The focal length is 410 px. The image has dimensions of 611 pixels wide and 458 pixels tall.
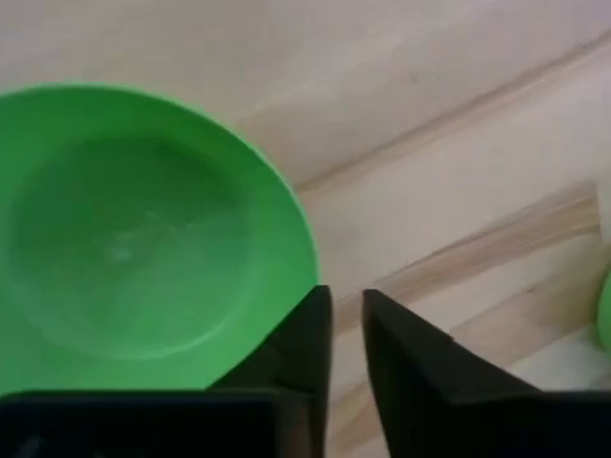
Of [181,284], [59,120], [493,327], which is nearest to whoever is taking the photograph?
[59,120]

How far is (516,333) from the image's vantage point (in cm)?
22.4

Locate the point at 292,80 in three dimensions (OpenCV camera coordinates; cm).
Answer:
(-0.5, -5.5, 15.3)

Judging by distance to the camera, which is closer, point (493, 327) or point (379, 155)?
point (379, 155)

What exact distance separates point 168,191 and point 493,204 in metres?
0.147

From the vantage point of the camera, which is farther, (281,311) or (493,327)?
(493,327)

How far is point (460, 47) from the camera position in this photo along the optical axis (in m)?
0.167

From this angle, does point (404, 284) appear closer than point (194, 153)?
No

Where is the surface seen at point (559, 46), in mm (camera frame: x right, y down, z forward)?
(110, -79, 177)

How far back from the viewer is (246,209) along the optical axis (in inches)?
6.07

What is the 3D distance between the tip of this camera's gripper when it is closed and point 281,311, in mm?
51

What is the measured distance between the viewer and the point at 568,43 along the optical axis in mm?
177

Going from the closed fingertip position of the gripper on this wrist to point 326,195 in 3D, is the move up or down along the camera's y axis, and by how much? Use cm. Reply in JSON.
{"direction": "up", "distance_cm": 3.4}

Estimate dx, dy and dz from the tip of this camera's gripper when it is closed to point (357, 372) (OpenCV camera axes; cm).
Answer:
(1.4, 4.9, 8.9)

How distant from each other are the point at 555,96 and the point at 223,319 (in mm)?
177

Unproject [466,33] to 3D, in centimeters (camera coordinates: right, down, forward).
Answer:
(6.5, -7.9, 16.5)

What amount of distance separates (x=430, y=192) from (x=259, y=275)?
0.279ft

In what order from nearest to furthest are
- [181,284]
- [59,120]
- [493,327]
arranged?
[59,120] → [181,284] → [493,327]

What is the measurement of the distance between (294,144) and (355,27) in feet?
0.161

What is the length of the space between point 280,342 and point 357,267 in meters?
0.113

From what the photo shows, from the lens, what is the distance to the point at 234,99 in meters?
0.149

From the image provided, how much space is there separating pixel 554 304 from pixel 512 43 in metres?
0.141

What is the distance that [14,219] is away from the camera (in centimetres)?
13.7

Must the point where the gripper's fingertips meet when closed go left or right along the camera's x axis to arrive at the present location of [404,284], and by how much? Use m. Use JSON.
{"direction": "right", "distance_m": 0.035}

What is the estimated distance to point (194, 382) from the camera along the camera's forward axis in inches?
6.21

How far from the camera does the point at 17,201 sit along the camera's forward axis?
0.135 meters

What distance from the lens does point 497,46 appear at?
170 mm
